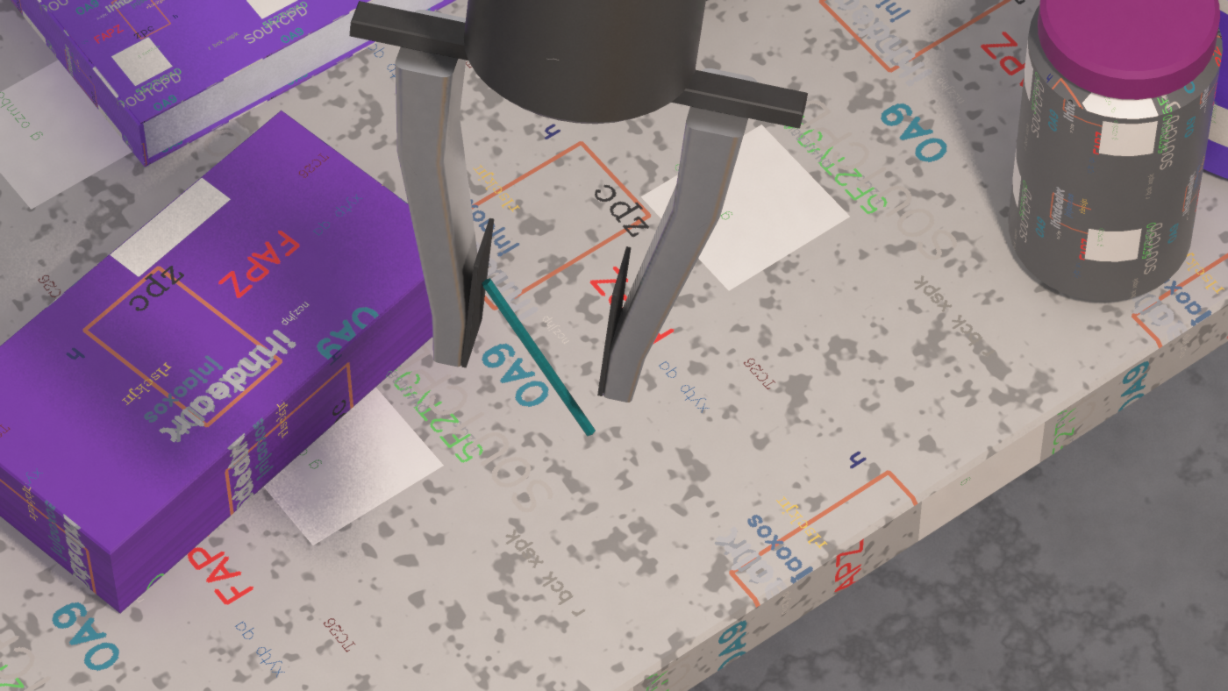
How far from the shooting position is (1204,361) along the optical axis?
2.675 m

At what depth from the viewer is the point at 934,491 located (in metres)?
1.618

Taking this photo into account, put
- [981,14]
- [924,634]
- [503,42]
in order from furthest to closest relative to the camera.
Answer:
[924,634] > [981,14] > [503,42]

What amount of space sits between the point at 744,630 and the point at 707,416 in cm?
8.2

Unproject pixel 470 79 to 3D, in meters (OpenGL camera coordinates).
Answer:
(-0.053, 0.099, -1.721)

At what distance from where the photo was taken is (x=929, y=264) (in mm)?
1672

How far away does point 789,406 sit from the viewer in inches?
64.43

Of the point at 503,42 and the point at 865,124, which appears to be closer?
the point at 503,42

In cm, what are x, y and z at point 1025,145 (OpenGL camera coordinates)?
(14.4, 7.0, -161.8)

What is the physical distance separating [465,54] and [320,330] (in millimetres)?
307

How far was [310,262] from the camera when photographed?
1.625m

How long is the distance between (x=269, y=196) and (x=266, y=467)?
0.100m

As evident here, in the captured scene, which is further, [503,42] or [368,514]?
[368,514]

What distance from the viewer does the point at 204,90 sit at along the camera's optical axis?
1691 millimetres

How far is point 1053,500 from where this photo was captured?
2620mm

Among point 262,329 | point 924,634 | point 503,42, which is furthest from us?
point 924,634

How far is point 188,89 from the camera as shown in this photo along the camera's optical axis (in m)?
1.686

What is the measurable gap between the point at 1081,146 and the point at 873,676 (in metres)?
1.000

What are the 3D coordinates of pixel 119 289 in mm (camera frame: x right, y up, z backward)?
(-172, 19, -1619)

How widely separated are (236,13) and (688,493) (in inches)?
10.08

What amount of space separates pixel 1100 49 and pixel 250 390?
12.30 inches

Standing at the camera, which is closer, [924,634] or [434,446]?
[434,446]

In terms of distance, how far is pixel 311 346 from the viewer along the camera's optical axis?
1604 millimetres
